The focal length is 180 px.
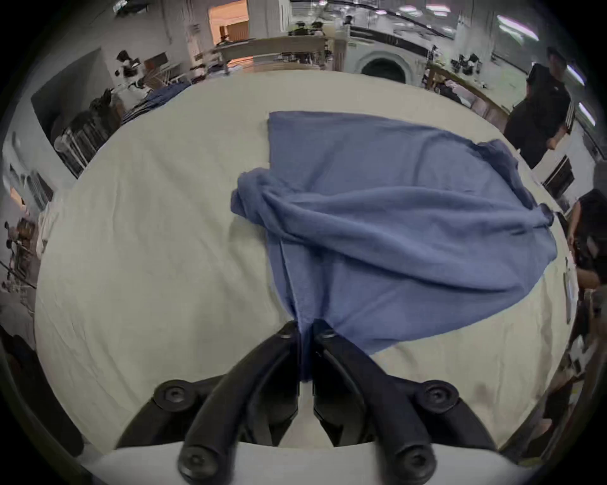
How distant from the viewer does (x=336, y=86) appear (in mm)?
346

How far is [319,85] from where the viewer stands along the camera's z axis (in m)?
0.344
